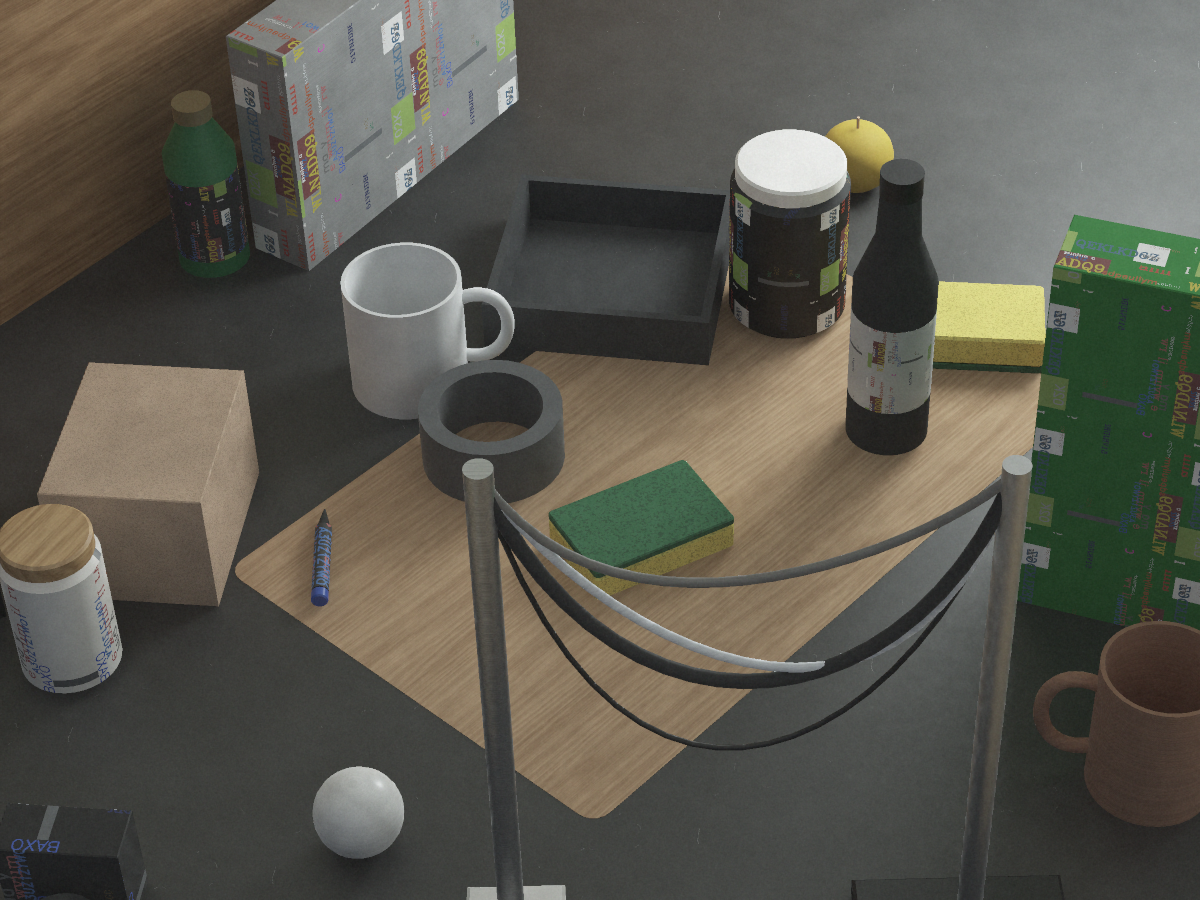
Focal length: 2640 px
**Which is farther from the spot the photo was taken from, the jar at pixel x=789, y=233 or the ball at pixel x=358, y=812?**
jar

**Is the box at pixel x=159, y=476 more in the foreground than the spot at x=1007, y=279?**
yes

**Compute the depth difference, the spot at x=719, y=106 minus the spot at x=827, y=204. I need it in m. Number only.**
0.31

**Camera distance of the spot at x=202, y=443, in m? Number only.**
1.79

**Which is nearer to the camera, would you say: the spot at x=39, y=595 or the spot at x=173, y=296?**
spot at x=39, y=595

